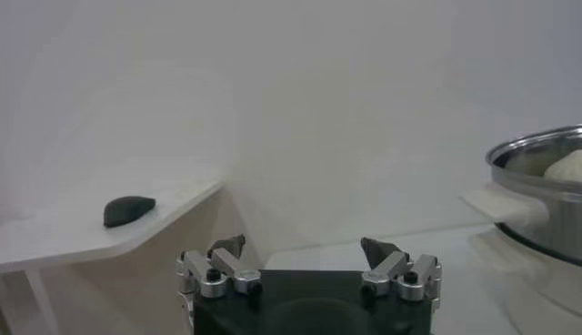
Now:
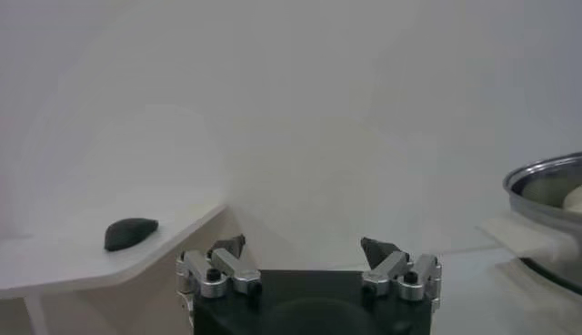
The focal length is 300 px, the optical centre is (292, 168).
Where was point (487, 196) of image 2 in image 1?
[476, 173]
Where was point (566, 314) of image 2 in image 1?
[536, 275]
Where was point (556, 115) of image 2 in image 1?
[545, 93]
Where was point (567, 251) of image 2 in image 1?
[539, 216]
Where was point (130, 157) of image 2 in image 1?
[125, 137]
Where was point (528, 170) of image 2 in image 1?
[511, 145]
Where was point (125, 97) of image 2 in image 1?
[118, 77]
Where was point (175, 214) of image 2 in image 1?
[172, 192]
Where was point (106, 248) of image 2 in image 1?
[105, 225]
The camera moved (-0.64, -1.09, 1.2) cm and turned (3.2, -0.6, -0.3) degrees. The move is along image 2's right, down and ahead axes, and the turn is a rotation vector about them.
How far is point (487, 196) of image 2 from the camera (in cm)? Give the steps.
Match in image 1: (476, 173)
Lens distortion: small
Without the rotation = (476, 173) rotated by (-3.2, 0.6, 0.3) degrees = (481, 191)
Shift in x = 481 - 487 = -6 px, too small to triangulate
Estimated depth ≈ 62.3 cm
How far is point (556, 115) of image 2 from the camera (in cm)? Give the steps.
Match in image 1: (545, 93)
Lens distortion: small
Without the rotation = (545, 93) rotated by (-3.2, 0.6, 0.3) degrees = (548, 111)
Shift in x = 548 - 556 = -8 px, too small to triangulate
Estimated depth ≈ 57.8 cm
